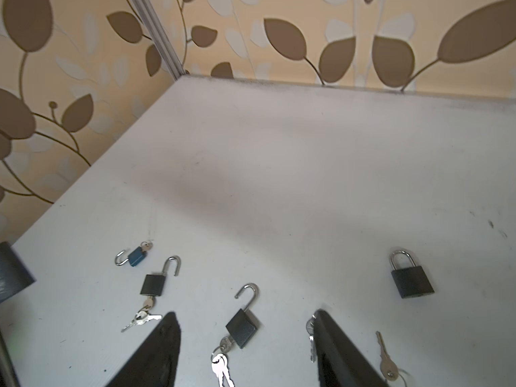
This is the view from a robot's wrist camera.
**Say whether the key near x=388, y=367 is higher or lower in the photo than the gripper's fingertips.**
Lower.

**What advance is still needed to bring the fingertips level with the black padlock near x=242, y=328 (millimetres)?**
~117 millimetres.

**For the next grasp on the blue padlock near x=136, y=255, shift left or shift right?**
Left.

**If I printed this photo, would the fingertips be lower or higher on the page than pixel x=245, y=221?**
Lower.

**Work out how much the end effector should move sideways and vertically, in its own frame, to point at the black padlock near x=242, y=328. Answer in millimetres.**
Left: 3 millimetres, down: 175 millimetres.

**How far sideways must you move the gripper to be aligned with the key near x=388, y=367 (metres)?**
Right: 0.144 metres.

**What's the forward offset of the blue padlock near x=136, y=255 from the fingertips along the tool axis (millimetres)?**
~244 millimetres.

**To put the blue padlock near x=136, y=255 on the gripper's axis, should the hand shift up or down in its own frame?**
Down.

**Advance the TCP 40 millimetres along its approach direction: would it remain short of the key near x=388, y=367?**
Yes.

